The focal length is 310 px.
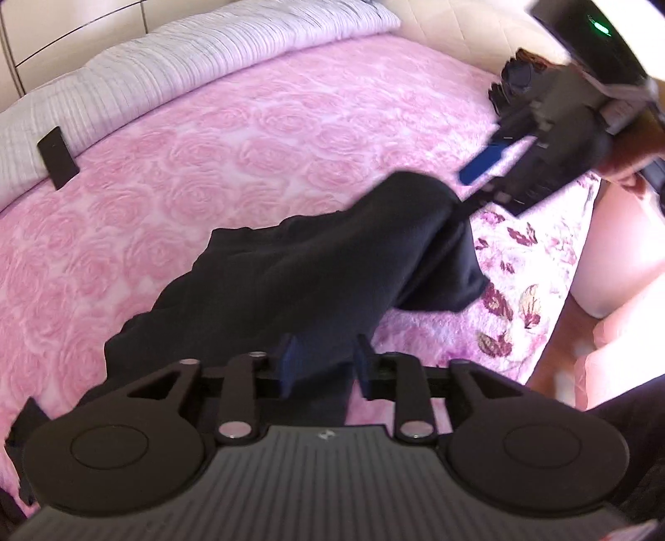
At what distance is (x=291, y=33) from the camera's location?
2.275 ft

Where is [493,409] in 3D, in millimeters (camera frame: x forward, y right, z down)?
(61, 39, 33)

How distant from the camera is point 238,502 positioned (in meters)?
0.039

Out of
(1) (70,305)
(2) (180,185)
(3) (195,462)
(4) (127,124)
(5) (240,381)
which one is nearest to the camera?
(3) (195,462)

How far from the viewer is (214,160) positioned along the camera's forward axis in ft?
1.510

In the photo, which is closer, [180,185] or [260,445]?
[260,445]

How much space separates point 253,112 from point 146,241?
34.7 centimetres

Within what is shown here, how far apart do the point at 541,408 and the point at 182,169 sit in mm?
527

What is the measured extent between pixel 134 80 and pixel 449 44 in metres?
0.996

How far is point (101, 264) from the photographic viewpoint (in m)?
0.340

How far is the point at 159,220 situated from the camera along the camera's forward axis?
1.262ft

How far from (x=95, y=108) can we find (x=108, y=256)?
453mm

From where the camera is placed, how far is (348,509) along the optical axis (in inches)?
1.53

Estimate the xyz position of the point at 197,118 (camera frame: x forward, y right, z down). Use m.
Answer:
(0.545, -0.272, -0.315)

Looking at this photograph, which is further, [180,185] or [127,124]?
[127,124]

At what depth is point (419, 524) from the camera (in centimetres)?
3.5

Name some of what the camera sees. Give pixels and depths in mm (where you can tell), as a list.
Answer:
- pink rose-patterned bedspread (175, 175): 440 mm
- black fleece garment (324, 275)
- white ribbed pillow (200, 54): 589 mm

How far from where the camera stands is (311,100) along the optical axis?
584mm
